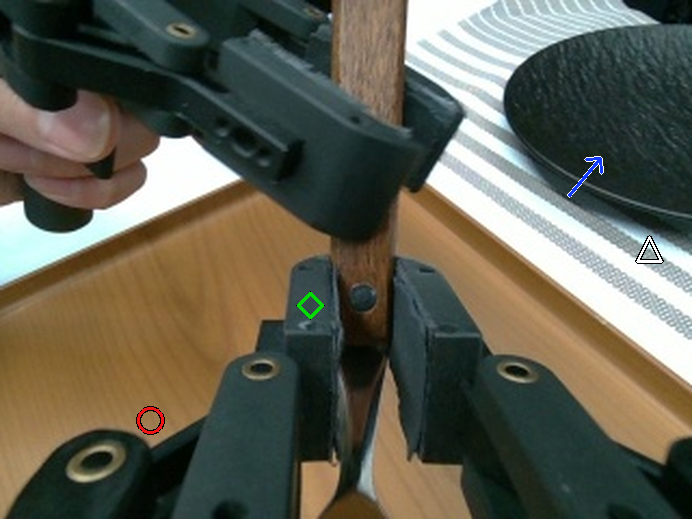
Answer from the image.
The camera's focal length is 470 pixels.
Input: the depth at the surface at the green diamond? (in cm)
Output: Approx. 7.8 centimetres
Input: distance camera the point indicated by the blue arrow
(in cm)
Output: Approx. 27.5 centimetres
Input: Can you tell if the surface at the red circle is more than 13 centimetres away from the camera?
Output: Yes
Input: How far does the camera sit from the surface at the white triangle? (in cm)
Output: Approx. 24.2 centimetres
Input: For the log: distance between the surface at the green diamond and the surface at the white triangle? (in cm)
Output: Approx. 22.7 centimetres
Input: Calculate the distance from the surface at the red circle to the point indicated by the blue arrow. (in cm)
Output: Approx. 27.2 centimetres
